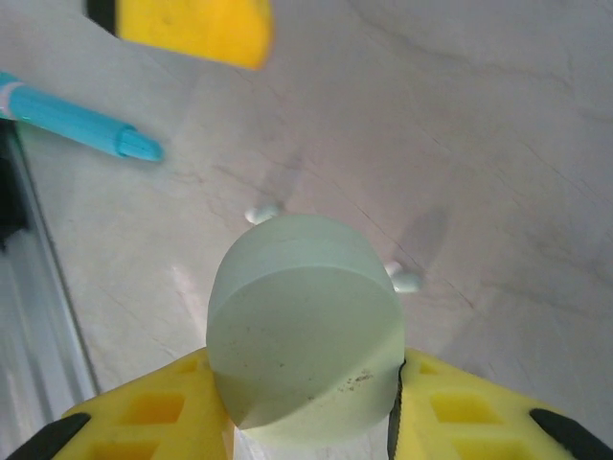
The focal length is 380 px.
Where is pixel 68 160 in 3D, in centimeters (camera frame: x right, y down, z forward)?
(-23.1, -7.0, 36.9)

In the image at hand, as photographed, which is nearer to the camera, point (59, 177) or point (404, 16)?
point (404, 16)

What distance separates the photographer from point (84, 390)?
0.299 meters

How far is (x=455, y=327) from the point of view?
0.256 metres

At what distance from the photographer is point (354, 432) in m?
0.084

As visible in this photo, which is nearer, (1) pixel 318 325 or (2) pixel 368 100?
(1) pixel 318 325

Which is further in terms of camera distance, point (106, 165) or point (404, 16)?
point (106, 165)

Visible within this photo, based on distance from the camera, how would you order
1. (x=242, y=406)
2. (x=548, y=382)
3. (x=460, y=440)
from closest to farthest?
(x=460, y=440), (x=242, y=406), (x=548, y=382)

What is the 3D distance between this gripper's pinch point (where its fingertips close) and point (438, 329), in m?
0.191

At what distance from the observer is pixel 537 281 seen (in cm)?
25.2

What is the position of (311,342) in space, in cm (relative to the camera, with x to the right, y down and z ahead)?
(0.2, 2.2, 7.3)

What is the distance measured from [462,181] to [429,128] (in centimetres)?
5.0

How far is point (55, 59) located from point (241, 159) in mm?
268

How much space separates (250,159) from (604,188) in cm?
26.5

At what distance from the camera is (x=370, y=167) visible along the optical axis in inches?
11.79

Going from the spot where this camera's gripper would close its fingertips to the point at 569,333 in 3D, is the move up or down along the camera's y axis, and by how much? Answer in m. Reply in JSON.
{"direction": "down", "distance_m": 0.031}

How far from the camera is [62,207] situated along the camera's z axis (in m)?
0.355

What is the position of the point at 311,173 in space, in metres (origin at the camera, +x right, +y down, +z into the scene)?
(0.008, -0.047, 0.309)

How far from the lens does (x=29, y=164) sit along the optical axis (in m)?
0.379

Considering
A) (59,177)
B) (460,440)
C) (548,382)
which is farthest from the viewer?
(59,177)

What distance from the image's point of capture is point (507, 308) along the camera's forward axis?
9.91 inches

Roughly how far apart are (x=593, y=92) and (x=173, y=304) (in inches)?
14.18

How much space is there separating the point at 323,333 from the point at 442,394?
0.081 feet

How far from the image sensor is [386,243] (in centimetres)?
28.0

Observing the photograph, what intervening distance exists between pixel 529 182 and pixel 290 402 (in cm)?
26.4

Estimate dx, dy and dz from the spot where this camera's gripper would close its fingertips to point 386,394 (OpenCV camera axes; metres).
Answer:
(0.017, 0.001, -0.010)

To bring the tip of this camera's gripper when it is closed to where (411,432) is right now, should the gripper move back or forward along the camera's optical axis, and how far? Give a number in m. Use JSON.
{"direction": "back", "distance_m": 0.028}
